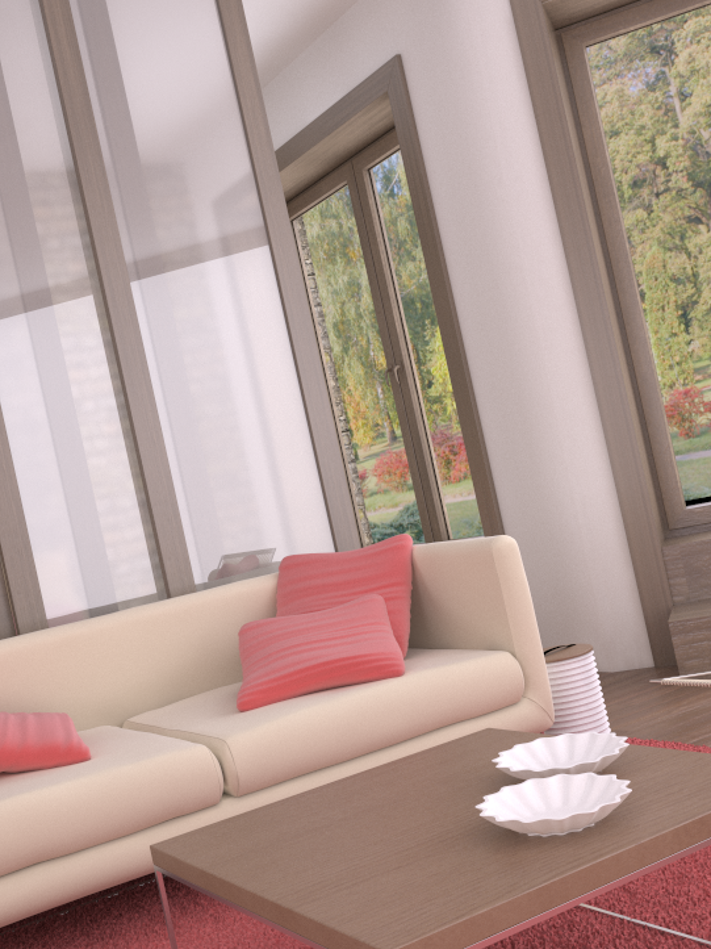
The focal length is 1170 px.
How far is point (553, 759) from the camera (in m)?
2.132
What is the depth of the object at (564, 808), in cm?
188.6
